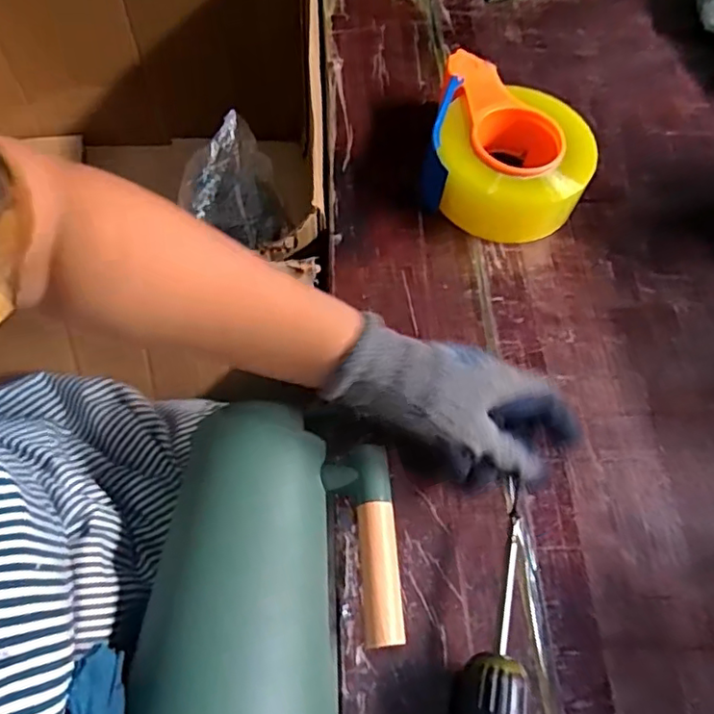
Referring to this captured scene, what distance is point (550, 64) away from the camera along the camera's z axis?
651mm

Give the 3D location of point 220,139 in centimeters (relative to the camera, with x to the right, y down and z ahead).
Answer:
(-14.1, -22.5, 61.3)

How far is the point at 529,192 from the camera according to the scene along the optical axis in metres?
0.49

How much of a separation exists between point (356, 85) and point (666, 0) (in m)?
0.42

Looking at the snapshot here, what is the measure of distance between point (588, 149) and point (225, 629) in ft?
1.50

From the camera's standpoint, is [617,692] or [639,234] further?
[639,234]

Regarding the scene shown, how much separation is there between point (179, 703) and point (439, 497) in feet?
0.66

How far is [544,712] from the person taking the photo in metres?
0.36

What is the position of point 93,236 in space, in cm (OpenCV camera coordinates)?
(-13.6, -6.2, 30.7)

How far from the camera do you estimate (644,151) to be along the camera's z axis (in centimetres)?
59.7

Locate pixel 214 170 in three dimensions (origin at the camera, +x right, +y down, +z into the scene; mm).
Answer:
(-148, -193, 615)

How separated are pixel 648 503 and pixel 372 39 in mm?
530

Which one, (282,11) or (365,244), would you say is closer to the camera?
(365,244)

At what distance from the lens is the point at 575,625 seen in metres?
0.39

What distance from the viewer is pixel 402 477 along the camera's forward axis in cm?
41.9

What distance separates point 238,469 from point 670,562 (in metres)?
0.30

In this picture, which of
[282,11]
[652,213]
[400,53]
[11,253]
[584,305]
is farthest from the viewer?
[282,11]

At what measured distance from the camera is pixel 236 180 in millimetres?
614

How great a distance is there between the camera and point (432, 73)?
2.083ft

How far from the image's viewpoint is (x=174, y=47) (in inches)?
33.24

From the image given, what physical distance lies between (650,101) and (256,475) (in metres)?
0.58

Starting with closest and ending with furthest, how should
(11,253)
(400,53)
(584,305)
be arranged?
(11,253) < (584,305) < (400,53)

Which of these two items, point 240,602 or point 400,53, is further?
point 400,53
